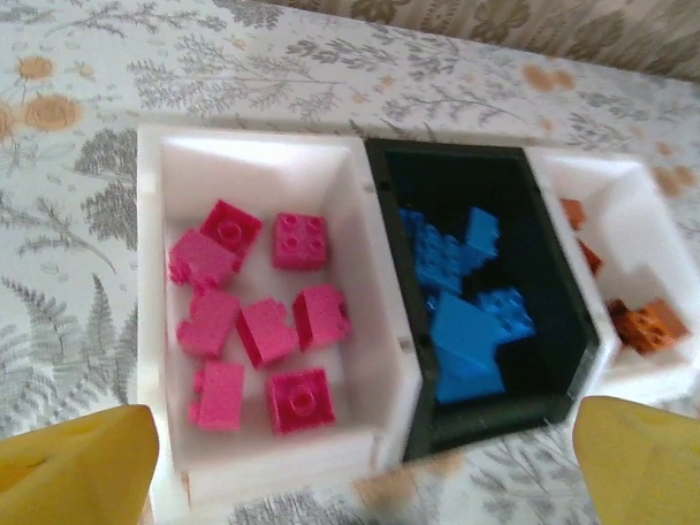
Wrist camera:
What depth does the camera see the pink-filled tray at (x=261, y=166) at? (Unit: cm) 25.4
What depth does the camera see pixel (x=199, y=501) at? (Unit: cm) 20.1
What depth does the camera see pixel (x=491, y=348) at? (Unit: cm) 24.5
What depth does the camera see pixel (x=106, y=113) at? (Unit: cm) 30.4
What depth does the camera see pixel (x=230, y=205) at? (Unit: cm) 27.4
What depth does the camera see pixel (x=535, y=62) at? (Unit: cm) 49.8
